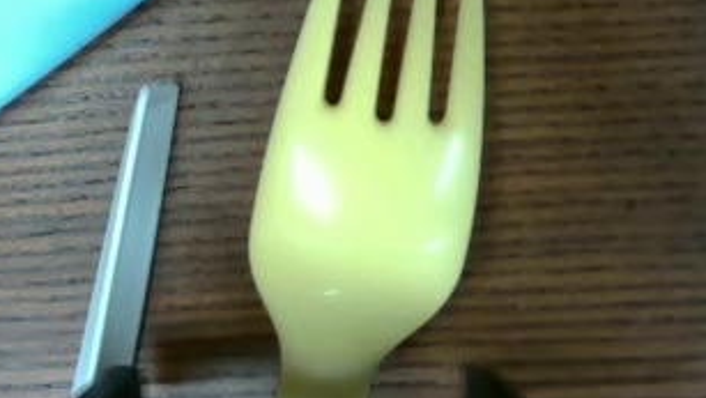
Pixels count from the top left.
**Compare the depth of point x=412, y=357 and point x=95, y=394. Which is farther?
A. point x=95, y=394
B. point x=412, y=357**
B

